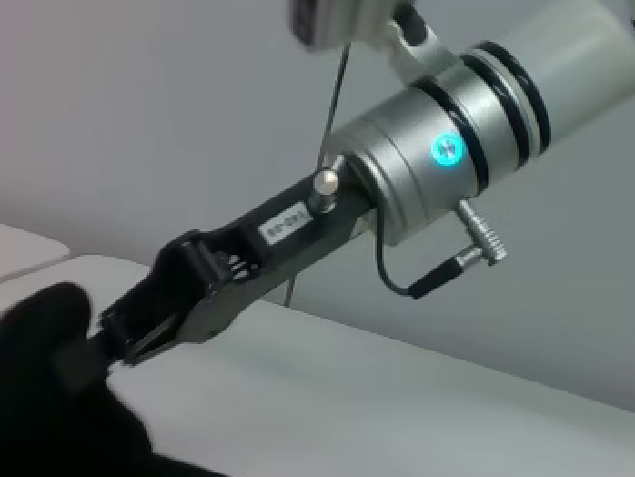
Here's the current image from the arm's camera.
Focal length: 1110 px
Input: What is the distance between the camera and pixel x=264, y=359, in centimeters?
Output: about 72.4 centimeters
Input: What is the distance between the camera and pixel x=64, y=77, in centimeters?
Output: about 89.0 centimeters
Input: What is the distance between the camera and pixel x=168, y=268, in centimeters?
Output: about 48.3 centimeters
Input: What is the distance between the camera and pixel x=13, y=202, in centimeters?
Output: about 91.8 centimeters
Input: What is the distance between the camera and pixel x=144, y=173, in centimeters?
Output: about 89.2 centimeters
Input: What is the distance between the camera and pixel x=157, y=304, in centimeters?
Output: about 48.7 centimeters
